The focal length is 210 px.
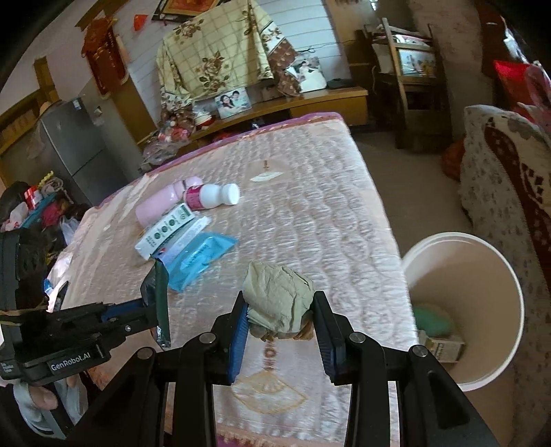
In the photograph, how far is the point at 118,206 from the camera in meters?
0.743

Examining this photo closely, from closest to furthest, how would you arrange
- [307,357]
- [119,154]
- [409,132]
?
[307,357] → [409,132] → [119,154]

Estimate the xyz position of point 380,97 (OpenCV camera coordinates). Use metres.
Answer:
(0.777, -1.105, 1.183)

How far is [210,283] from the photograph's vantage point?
273mm

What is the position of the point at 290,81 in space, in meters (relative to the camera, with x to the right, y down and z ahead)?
(0.098, -1.154, 1.184)

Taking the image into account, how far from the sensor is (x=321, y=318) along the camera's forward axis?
0.096m

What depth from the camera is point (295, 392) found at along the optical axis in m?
0.154

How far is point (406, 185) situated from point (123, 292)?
121.8cm

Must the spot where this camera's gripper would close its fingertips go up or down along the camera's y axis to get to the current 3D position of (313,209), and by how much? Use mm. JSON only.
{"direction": "up", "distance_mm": 88}

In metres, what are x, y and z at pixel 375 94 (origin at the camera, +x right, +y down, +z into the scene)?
(0.753, -1.152, 1.200)

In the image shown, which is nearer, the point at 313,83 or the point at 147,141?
the point at 313,83

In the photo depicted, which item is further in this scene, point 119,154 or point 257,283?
point 119,154

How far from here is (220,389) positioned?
6.75 inches

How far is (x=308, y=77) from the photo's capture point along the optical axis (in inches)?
48.24

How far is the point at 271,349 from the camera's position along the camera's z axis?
0.190 metres

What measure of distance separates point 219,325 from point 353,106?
150.9 centimetres

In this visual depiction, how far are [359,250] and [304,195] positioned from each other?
5.70 inches

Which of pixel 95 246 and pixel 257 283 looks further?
pixel 95 246

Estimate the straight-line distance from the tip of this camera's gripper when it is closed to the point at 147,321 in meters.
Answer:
0.107

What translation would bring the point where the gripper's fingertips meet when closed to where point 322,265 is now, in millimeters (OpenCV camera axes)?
(51, -12, 110)

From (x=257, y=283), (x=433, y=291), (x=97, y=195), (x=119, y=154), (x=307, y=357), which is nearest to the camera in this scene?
(x=257, y=283)

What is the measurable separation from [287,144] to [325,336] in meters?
0.528

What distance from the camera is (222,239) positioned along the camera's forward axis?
0.304 meters

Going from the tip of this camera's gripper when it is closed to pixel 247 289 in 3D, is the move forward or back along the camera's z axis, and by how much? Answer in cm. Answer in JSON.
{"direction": "back", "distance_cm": 2.4}

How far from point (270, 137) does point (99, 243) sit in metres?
0.684

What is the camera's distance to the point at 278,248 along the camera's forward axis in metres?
0.278

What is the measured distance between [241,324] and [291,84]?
63.75 inches
